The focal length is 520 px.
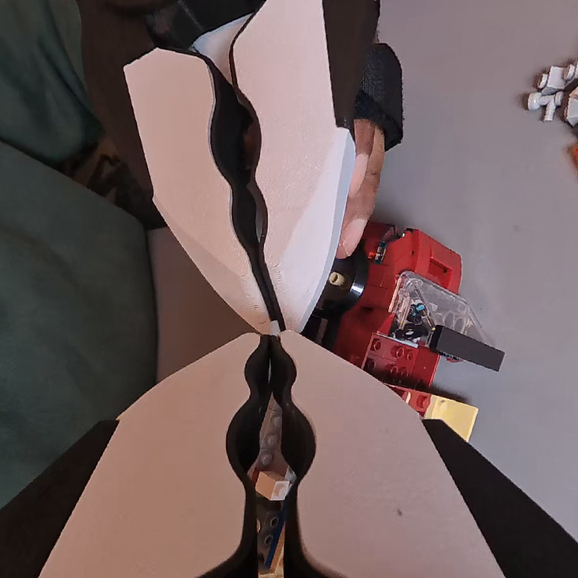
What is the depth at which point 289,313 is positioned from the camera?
0.486 feet

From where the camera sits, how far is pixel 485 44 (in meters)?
0.253

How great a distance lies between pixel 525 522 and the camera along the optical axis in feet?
0.237

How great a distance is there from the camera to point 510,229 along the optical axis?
0.220 meters

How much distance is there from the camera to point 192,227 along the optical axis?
0.154 metres

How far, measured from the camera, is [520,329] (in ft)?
0.672

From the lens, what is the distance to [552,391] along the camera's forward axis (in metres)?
0.190

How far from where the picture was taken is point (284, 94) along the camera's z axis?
0.491ft
